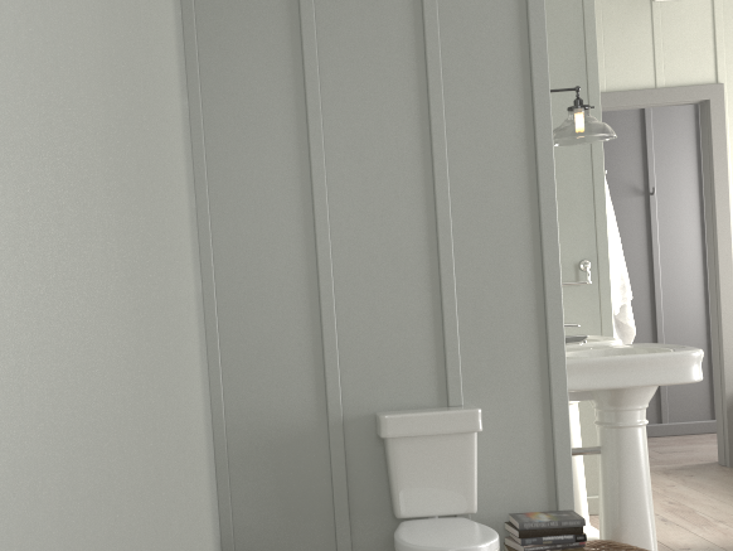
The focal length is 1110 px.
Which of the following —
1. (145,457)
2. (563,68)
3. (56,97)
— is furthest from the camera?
(563,68)

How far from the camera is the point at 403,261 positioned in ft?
12.3

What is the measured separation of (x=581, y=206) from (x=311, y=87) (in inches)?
90.2

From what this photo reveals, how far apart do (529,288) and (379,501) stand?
2.83 feet

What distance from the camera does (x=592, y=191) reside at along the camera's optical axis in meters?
5.65

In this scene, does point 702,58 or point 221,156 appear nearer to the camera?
point 221,156

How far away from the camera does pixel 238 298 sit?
369 centimetres

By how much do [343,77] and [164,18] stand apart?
1.39 metres

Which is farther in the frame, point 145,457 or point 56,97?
point 145,457

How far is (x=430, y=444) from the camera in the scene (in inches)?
143

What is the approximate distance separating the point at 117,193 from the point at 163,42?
4.09ft

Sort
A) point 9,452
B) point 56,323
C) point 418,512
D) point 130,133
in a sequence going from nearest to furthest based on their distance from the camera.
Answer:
1. point 9,452
2. point 56,323
3. point 130,133
4. point 418,512

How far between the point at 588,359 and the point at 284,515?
1181mm

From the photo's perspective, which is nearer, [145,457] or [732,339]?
[145,457]

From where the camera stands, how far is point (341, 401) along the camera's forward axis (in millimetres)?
3722

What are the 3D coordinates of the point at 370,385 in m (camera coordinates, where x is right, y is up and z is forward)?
(0.01, -0.37, 3.73)

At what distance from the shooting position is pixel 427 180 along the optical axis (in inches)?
148

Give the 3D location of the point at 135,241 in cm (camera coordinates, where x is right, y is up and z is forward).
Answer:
(-26, 4, 124)

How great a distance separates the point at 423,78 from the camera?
12.4 feet

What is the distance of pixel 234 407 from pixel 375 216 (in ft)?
2.59

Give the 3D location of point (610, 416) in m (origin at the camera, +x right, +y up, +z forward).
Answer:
(0.87, -0.52, 4.20)

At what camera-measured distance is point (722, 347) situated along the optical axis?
6.76 metres

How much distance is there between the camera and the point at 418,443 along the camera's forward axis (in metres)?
3.63
